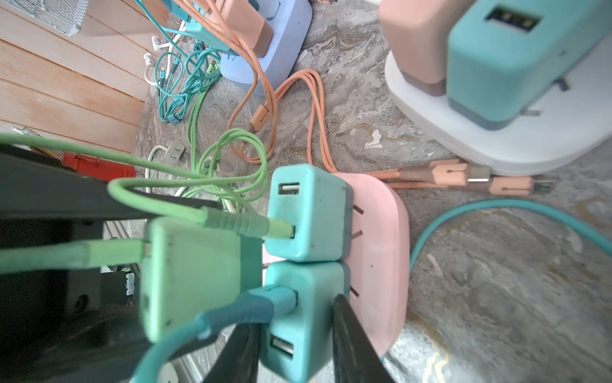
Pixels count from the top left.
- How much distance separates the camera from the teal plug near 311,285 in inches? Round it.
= 3
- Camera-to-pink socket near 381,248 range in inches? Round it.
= 4
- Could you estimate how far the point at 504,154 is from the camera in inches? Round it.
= 4
